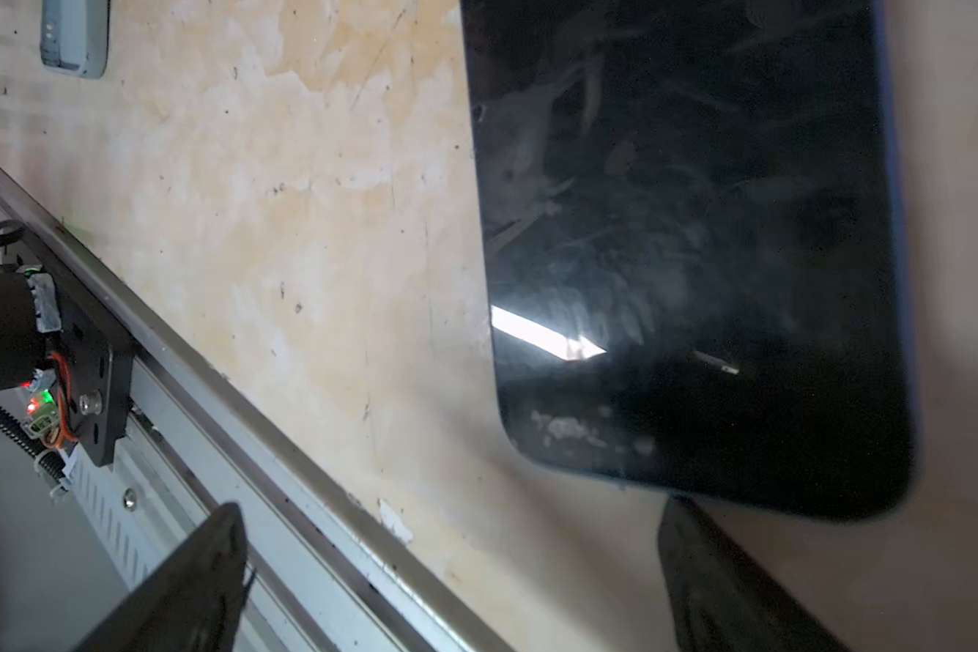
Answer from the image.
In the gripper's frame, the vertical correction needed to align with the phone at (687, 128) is 6.7 cm up.
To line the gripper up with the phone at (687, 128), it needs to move 4.3 cm to the right.
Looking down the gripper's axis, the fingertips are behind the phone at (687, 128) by 2.4 cm.
